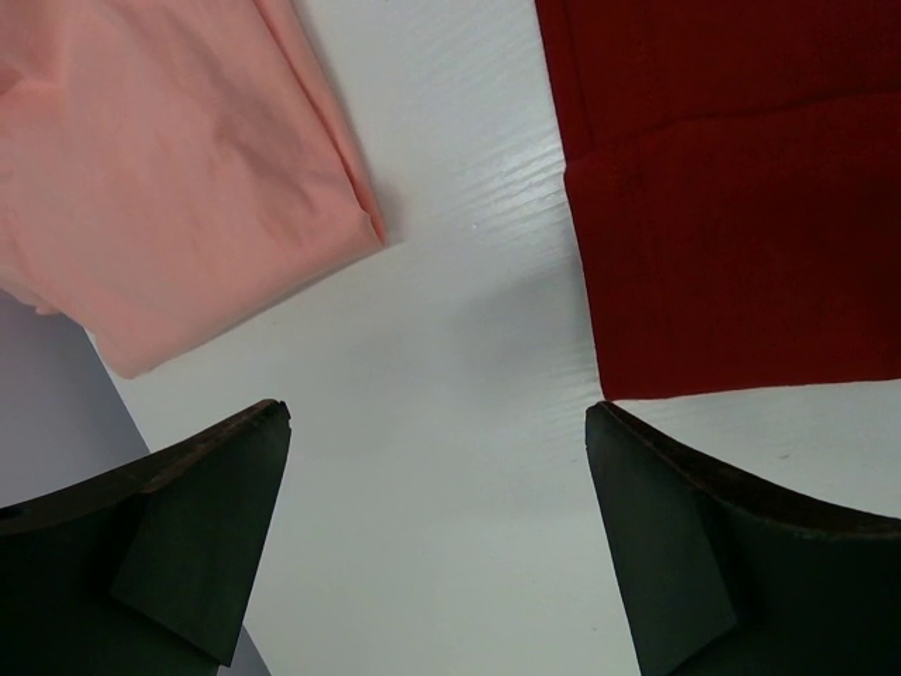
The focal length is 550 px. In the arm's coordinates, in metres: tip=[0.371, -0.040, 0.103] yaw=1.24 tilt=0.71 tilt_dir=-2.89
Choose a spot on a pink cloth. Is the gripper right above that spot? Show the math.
Pink cloth: at (183, 176)
Spot straight below the gripper: (531, 326)
Offset right in the picture ≈ -0.138 m
Offset up in the picture ≈ 0.059 m
Picture right, in the arm's axes = (cos(yaw), sin(yaw)) = (cos(1.24), sin(1.24)) = (0.325, 0.946)
Picture up, in the arm's axes = (-sin(yaw), cos(yaw)) = (-0.946, 0.325)
Move = offset right × picture right + offset up × picture up = -0.138 × (0.325, 0.946) + 0.059 × (-0.946, 0.325) = (-0.101, -0.111) m
New position = tip + move = (0.371, -0.040) + (-0.101, -0.111) = (0.270, -0.151) m
Distance to move = √((-0.101)² + (-0.111)²) = 0.150 m
Lined up (within 0.02 m)? 0.150 ≥ 0.02, so no
